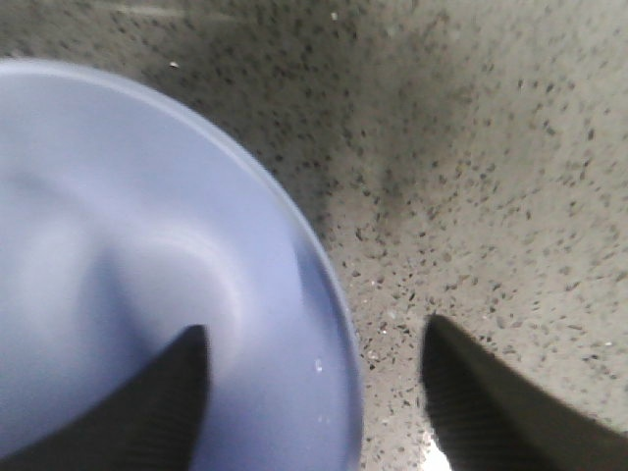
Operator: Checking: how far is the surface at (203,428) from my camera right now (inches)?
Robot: 6.1 in
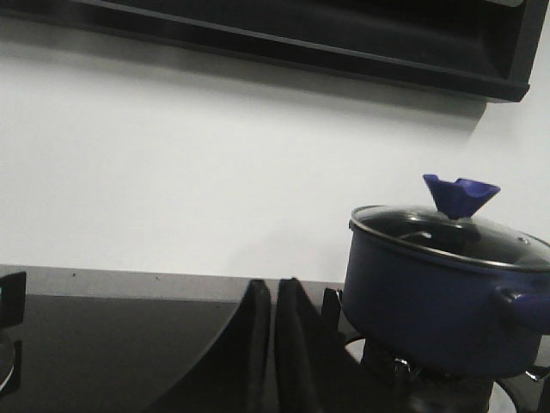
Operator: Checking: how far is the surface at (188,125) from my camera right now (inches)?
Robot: 21.9 in
